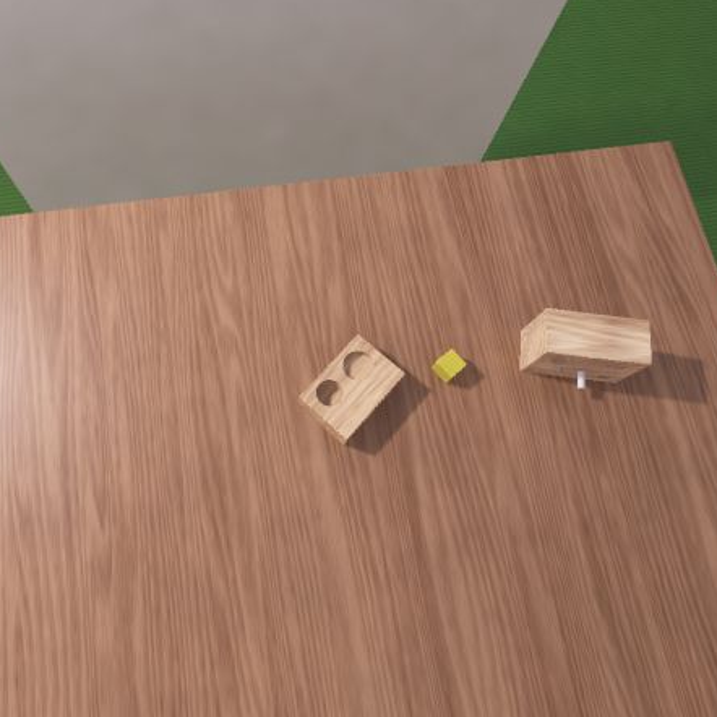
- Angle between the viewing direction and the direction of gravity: 18 deg
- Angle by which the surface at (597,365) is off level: 89 deg
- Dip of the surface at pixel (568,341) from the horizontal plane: 0 deg
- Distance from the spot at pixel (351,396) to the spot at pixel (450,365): 4 in
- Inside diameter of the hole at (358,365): 1 in
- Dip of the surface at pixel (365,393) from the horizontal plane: 0 deg
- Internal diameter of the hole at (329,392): 1 in
